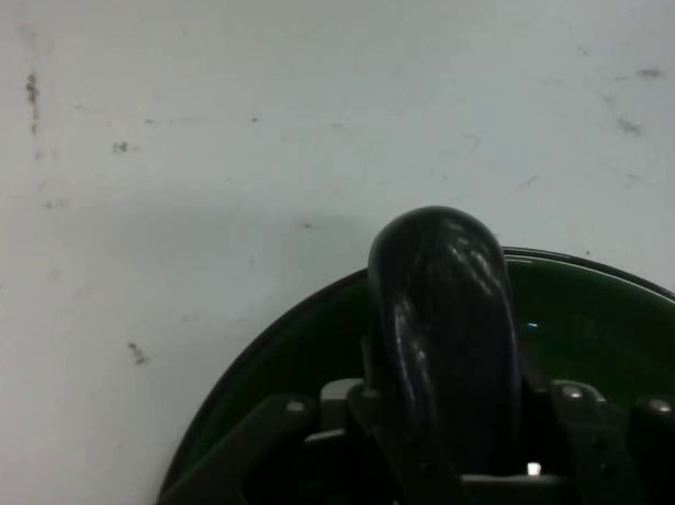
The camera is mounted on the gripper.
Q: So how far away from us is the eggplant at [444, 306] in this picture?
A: 15.5 centimeters
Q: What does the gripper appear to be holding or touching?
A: A dark, glossy eggplant-like object
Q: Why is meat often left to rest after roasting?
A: Resting helps the meat keep more of its juices when it is cut.
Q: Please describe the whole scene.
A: A dark gripper is at the bottom of the view, with a shiny, dark purple-black object with a rounded end between its parts. Beneath it is a round, dark green dish on a white surface marked with scuffs and small dark spots.
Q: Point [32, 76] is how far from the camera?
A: 31.9 centimeters
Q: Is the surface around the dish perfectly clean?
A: No
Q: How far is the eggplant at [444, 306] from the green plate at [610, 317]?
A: 10.0 centimeters
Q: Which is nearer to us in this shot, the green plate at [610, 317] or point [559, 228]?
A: The green plate at [610, 317]
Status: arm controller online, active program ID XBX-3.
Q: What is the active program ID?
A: XBX-3
